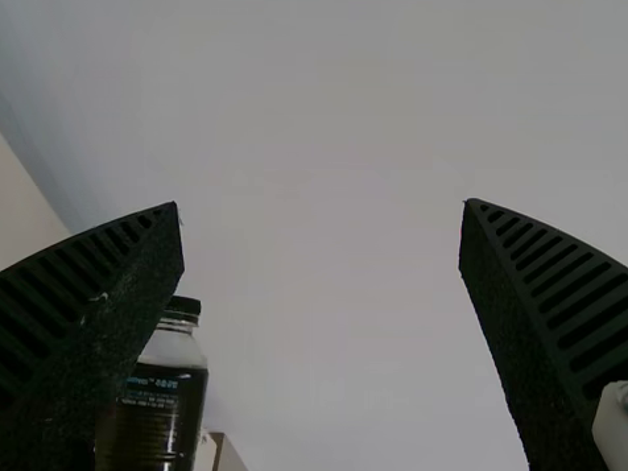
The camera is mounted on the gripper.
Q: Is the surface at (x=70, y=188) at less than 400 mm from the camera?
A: No.
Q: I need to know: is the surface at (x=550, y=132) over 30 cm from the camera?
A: Yes.
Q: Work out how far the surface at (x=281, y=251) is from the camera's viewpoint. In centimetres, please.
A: 64.5
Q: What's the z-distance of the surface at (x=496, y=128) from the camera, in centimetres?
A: 48.7
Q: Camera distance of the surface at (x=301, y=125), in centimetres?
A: 51.6
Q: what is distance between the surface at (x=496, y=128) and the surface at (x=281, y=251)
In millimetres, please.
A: 296
